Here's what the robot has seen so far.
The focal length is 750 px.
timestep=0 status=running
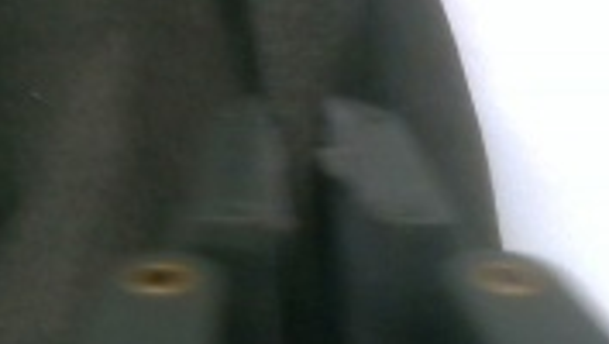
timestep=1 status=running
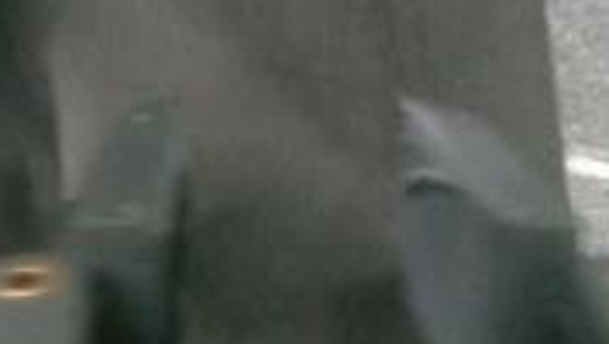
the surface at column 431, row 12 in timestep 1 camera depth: 7.1 inches
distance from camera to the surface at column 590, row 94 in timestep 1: 32.3 inches
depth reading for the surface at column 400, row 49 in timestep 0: 5.5 inches
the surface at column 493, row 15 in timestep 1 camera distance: 7.2 inches
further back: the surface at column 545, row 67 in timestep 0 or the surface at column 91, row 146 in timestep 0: the surface at column 545, row 67 in timestep 0
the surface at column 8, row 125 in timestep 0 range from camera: 5.3 inches
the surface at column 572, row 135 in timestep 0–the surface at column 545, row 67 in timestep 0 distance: 0.6 inches
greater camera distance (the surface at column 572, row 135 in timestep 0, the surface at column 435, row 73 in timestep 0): the surface at column 572, row 135 in timestep 0
